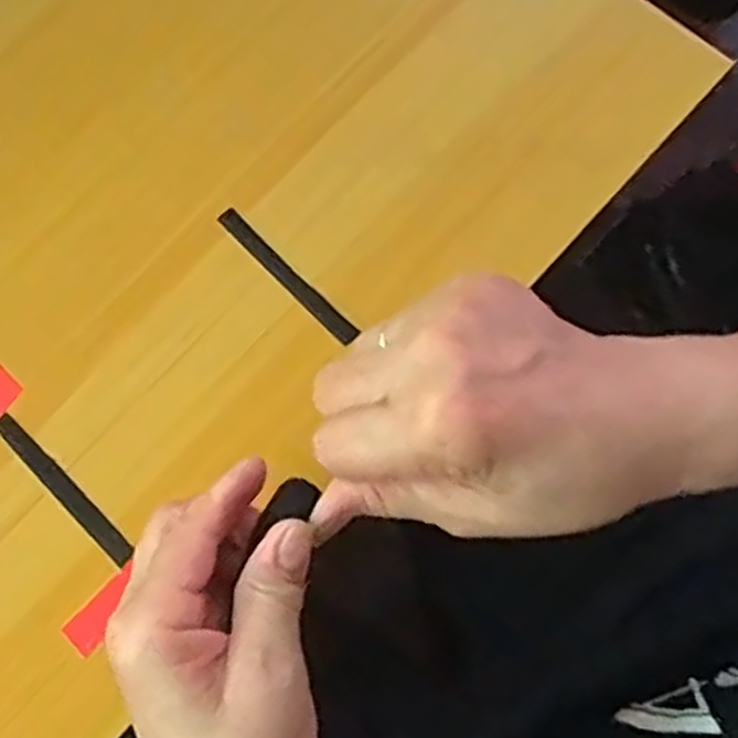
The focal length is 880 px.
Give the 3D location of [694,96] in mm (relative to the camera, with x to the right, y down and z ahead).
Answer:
(153, -136, 468)

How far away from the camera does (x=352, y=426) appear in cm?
28.5

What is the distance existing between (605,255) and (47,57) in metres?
0.576

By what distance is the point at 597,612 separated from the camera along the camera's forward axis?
0.531 metres

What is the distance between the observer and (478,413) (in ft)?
0.888

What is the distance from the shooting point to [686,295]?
34.83 inches

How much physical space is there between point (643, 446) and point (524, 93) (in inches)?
9.87

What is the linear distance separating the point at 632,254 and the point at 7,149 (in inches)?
23.97

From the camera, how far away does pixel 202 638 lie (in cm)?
28.5

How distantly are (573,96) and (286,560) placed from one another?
0.973ft

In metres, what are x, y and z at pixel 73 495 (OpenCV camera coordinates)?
(-0.130, 0.055, 0.369)

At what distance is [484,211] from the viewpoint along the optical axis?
498mm

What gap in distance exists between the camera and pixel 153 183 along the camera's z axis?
467 millimetres

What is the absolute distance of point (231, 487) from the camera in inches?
12.68

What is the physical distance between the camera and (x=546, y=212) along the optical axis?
49.3 centimetres

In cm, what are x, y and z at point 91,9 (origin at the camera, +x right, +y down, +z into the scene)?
(-15.0, -19.6, 44.4)
